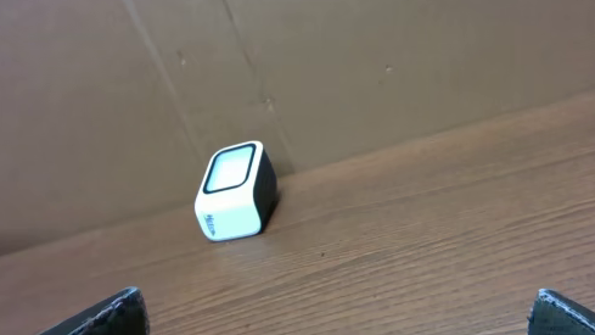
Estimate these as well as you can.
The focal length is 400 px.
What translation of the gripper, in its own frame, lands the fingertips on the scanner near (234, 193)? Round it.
left by 0.14 meters, then down by 0.18 meters, then forward by 0.38 meters
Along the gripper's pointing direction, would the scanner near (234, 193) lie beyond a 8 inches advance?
yep
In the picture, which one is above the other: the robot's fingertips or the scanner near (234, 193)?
the scanner near (234, 193)
